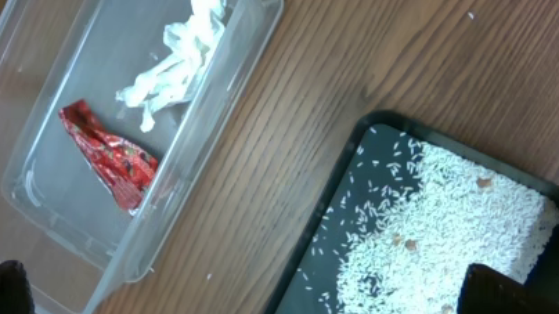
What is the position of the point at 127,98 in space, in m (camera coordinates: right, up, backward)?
(-0.135, 0.052, -0.386)

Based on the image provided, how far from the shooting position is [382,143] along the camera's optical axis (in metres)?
0.405

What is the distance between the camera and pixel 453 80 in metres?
0.397

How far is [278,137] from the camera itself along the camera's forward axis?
422 millimetres

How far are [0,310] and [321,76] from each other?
358 mm

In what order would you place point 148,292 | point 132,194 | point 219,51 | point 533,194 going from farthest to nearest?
point 148,292 → point 132,194 → point 533,194 → point 219,51

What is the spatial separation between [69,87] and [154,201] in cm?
17.7

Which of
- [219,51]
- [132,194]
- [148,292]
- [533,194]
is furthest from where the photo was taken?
[148,292]

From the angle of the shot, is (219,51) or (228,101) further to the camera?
(228,101)

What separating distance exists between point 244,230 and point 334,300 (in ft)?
0.335

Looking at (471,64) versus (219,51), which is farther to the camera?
(471,64)

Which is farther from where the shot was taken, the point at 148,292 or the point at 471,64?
the point at 148,292

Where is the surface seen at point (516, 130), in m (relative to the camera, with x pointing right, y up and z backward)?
(0.198, 0.023, -0.390)

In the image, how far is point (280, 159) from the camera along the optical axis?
16.64 inches

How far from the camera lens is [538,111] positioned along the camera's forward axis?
1.270 ft

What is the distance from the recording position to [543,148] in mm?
388

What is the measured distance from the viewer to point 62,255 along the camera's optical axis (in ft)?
1.514

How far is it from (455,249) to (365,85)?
6.28 inches

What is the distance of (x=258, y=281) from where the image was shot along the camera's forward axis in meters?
0.430

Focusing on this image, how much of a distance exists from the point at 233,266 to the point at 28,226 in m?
0.226

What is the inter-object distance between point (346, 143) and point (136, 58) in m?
0.221

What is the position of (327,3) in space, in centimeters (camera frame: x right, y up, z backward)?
(4.4, 14.2, -41.0)

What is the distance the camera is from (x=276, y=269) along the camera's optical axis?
42.7 cm
